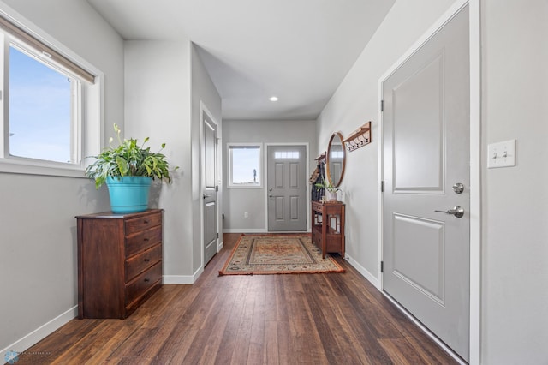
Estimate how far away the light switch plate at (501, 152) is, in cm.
110.6
